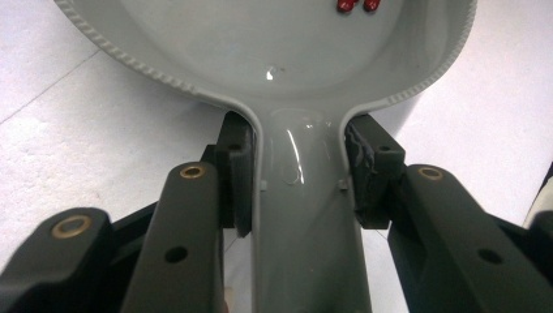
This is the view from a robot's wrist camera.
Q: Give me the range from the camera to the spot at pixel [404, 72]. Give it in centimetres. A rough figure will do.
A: 12 cm
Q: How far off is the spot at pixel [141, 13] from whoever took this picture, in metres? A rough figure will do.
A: 0.11 m
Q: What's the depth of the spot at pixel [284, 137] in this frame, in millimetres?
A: 96 mm
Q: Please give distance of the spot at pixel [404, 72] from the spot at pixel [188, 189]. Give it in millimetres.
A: 97 mm
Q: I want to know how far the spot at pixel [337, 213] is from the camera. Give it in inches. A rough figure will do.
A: 3 in
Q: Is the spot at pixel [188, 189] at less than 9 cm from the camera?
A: yes
